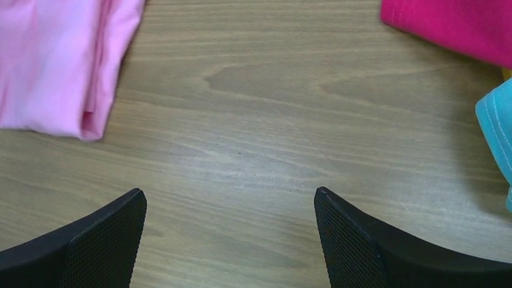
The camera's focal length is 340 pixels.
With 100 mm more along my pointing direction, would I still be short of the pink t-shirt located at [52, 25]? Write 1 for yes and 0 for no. 1
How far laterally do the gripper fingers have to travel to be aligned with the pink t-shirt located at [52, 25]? left by 20.1 cm
